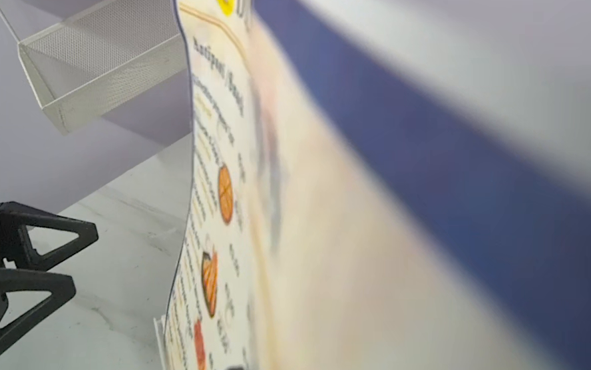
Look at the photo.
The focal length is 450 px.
Does the spot at pixel 119,87 or the spot at pixel 205,210 sit farther from the camera?
1) the spot at pixel 205,210
2) the spot at pixel 119,87

2

Order the spot at pixel 228,177 and the spot at pixel 136,313 by distance to the camera: which is closest?
1) the spot at pixel 228,177
2) the spot at pixel 136,313

1

distance camera the spot at pixel 128,50
1) 62.2 cm
2) 30.1 cm

1

Which one is less deep in the scene, the spot at pixel 211,197 or the spot at pixel 106,97?
1) the spot at pixel 211,197
2) the spot at pixel 106,97

1

Estimate how far the spot at pixel 128,50 lies from the spot at pixel 228,177 in the physical scene.
1) 14.5 cm
2) 57.2 cm
3) 28.8 cm

2

need distance the spot at pixel 119,87 to the spot at pixel 211,197
1) 137.0 cm
2) 25.8 cm
3) 45.0 cm
4) 78.6 cm

3

